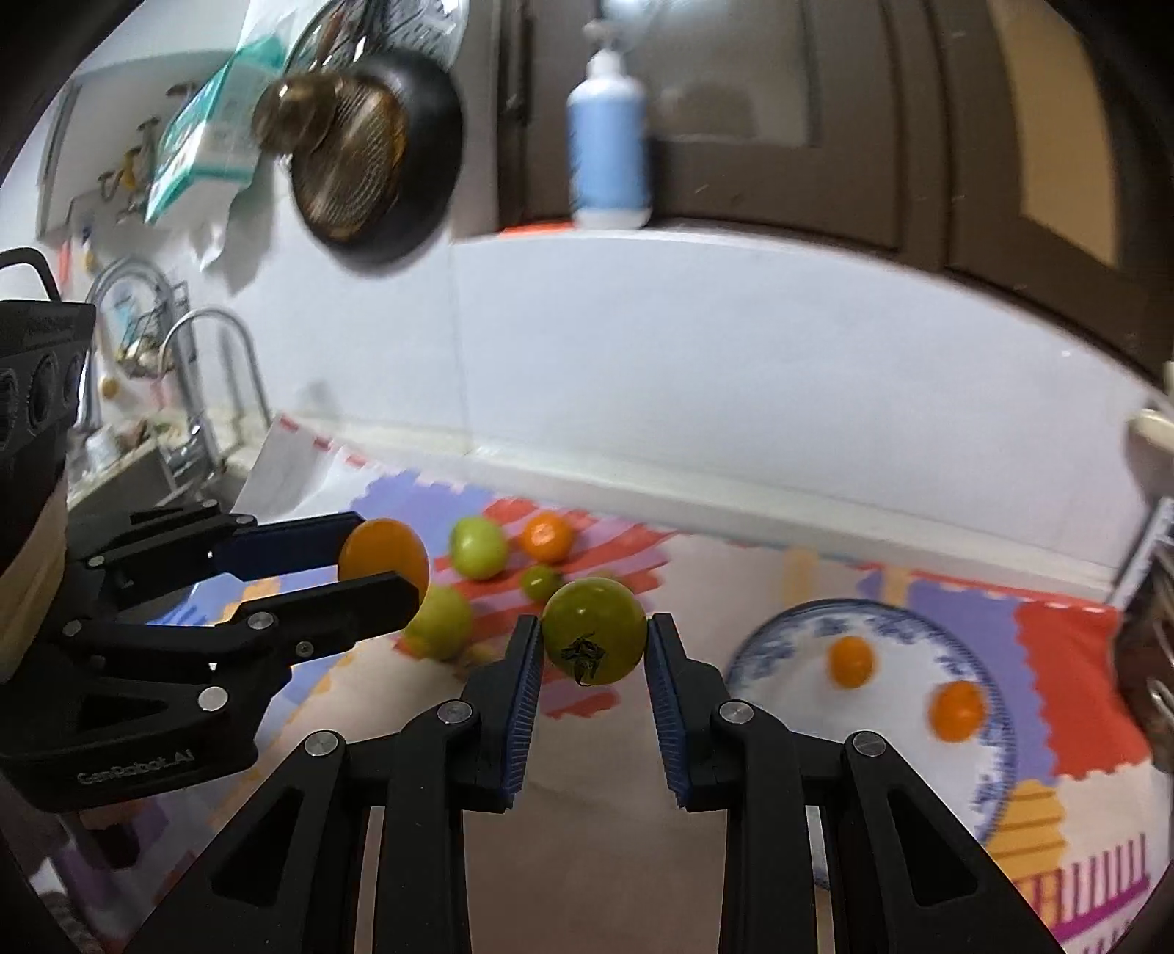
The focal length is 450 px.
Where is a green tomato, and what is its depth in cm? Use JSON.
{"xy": [593, 630], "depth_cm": 11.5}
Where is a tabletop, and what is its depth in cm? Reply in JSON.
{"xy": [602, 828], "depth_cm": 18.5}
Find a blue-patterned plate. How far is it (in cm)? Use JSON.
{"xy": [777, 661], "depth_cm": 26.2}
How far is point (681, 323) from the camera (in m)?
0.305
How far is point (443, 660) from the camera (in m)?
0.276
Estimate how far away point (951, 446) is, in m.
0.268
